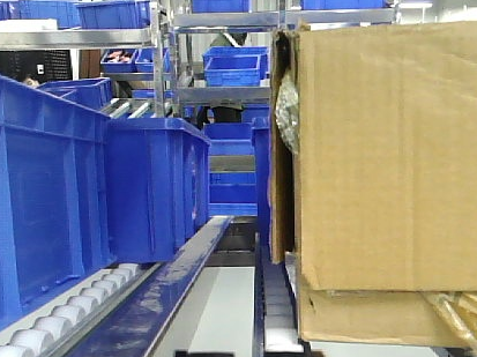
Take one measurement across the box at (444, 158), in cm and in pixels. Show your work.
True size: about 18.7 cm
Opposite edges: (444, 24), (444, 344)
Size in pixels = 344 - 24 = 320 px
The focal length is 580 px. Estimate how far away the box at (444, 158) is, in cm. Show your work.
Distance = focal length * true size / size in pixels = 580 * 18.7 / 320 = 33.9 cm
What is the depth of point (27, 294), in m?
0.419
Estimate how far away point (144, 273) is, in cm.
68.1
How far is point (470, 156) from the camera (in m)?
0.334
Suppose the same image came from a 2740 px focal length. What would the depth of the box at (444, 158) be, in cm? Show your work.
Distance = focal length * true size / size in pixels = 2740 * 18.7 / 320 = 160.1 cm
